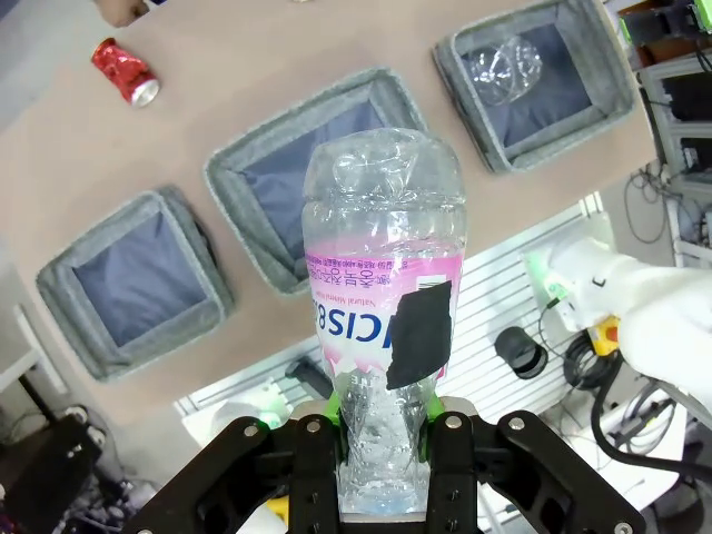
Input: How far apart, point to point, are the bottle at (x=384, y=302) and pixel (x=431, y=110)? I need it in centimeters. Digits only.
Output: 54.0
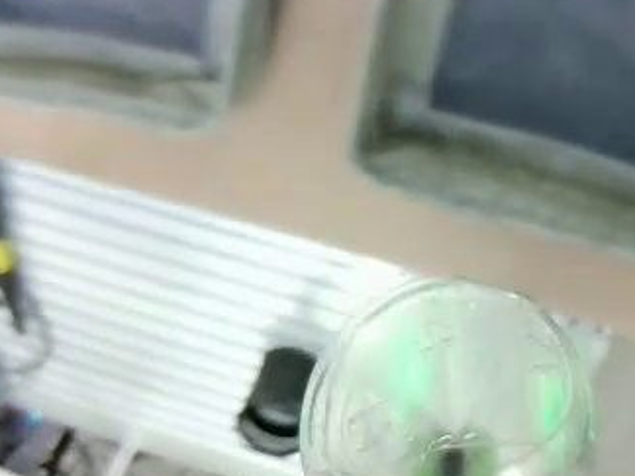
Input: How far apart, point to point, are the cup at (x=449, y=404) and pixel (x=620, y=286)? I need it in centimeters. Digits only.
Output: 45.2
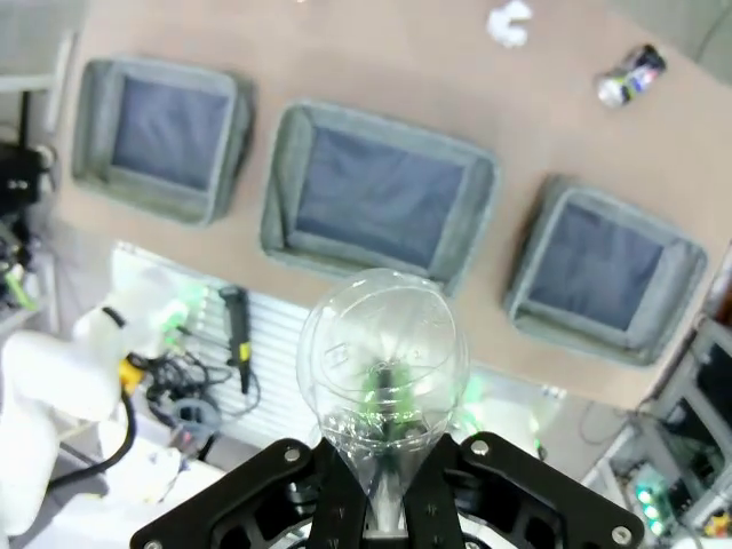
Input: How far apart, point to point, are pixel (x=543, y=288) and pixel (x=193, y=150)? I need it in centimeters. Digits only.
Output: 57.9
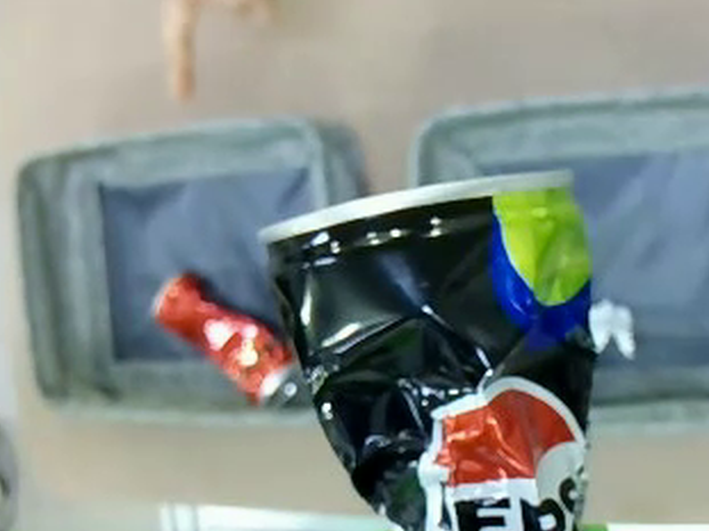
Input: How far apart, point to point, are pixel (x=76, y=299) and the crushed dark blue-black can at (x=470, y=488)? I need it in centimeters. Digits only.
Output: 68.6
